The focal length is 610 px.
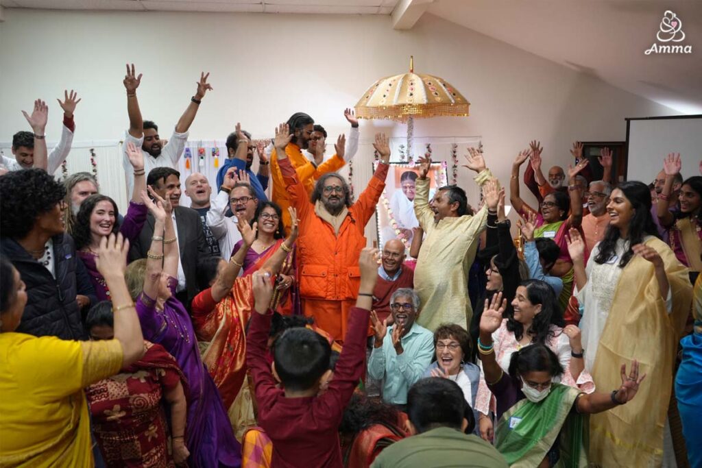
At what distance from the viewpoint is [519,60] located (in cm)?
734

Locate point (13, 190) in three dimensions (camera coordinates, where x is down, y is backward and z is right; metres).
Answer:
(-0.15, -2.18, -1.20)

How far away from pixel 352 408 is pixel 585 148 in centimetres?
593

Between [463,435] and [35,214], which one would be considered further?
[35,214]

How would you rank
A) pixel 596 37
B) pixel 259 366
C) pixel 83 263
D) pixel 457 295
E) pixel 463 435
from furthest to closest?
pixel 596 37
pixel 457 295
pixel 83 263
pixel 259 366
pixel 463 435

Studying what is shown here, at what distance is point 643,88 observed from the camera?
7.09 metres

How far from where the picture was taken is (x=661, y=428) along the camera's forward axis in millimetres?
3045

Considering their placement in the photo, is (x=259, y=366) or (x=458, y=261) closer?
(x=259, y=366)

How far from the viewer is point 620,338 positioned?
3.14 metres

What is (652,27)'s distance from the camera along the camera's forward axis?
5625 mm

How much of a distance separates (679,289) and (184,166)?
16.7 ft

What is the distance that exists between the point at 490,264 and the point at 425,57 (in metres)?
3.98

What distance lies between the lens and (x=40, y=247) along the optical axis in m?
2.33

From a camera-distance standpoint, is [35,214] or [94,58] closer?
[35,214]

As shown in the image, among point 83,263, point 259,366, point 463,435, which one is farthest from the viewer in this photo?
point 83,263

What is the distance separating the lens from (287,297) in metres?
3.75

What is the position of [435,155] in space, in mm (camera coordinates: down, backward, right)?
(-928, -7277, 1005)

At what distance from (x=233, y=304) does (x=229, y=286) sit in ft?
1.21

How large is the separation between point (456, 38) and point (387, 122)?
51.8 inches

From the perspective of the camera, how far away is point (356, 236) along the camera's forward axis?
3.92 meters

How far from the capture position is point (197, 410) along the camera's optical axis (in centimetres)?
267

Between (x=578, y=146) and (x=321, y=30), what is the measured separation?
3.19 metres

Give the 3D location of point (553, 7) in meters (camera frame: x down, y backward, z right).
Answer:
(-2.19, -5.93, 1.96)
